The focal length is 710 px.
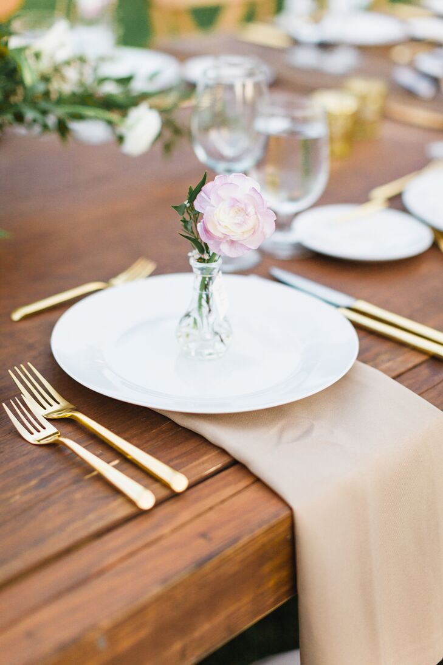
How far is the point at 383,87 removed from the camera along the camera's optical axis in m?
1.36

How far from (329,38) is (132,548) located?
1757 mm

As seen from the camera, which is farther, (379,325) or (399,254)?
(399,254)

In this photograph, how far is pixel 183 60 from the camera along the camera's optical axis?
6.38 feet

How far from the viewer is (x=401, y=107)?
1.52 metres

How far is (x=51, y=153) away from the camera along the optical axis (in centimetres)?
132

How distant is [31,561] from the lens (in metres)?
0.46

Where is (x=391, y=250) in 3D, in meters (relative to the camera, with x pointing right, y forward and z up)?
(0.22, 0.93, 0.11)

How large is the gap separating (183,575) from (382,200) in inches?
30.9

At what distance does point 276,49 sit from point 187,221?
61.6 inches

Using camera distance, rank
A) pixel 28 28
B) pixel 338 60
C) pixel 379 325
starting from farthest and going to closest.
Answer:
pixel 338 60
pixel 28 28
pixel 379 325

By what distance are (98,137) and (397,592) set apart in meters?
1.15

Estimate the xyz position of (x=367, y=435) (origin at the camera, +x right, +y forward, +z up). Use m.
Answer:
(0.12, 0.58, -0.08)

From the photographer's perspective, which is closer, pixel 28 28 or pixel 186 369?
pixel 186 369

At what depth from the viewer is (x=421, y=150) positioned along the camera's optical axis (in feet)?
4.40

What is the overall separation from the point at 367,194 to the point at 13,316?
630mm

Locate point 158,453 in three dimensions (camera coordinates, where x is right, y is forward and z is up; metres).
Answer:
(-0.05, 0.56, -0.10)

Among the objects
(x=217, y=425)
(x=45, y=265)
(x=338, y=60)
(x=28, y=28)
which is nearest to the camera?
(x=217, y=425)

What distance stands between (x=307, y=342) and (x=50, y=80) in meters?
0.62

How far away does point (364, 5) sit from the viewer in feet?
8.05

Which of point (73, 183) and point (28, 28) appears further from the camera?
point (28, 28)

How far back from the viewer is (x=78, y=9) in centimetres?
174

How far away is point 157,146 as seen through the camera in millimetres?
1365
